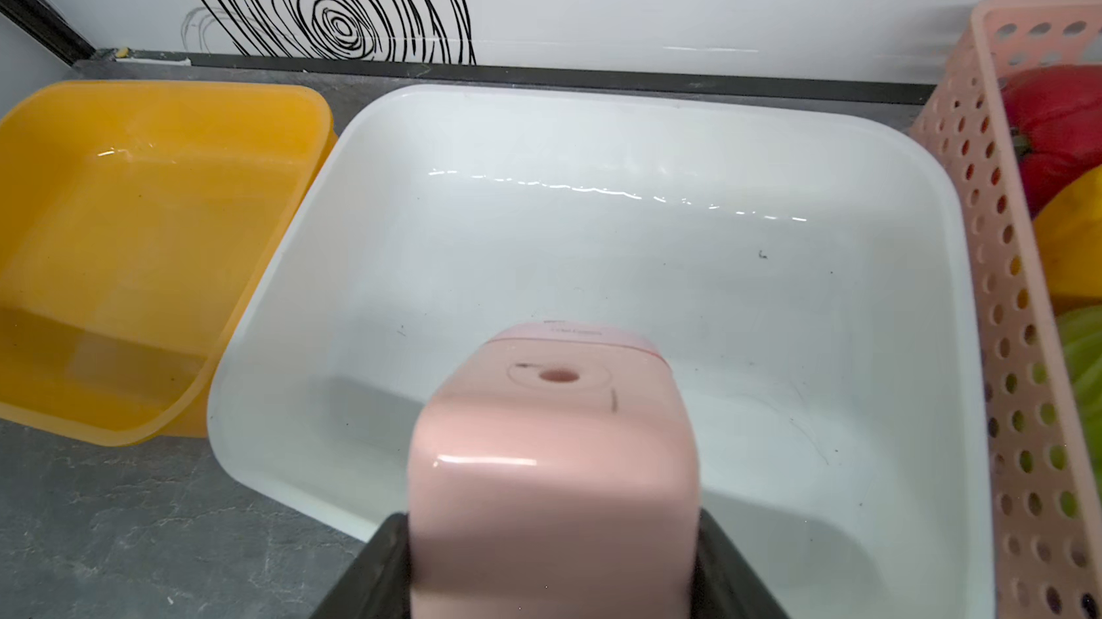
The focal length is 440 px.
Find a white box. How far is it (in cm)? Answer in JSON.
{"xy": [610, 109], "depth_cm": 27.1}
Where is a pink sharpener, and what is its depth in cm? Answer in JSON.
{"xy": [552, 457], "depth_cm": 7.1}
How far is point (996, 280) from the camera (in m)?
0.198
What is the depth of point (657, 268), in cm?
29.2
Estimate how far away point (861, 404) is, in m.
0.233
